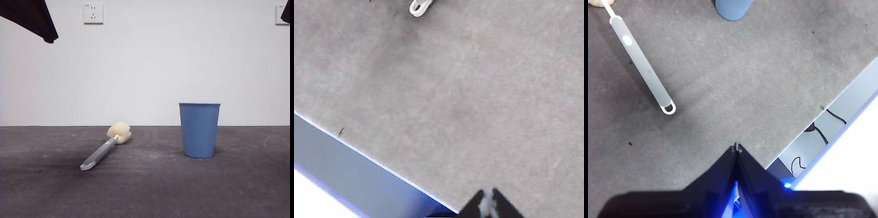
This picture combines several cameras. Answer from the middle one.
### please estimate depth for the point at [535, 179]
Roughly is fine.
31 centimetres

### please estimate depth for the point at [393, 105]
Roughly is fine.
38 centimetres

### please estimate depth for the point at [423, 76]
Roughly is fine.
38 centimetres

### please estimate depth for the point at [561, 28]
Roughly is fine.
34 centimetres

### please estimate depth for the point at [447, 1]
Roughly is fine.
40 centimetres

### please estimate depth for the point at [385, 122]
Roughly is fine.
38 centimetres

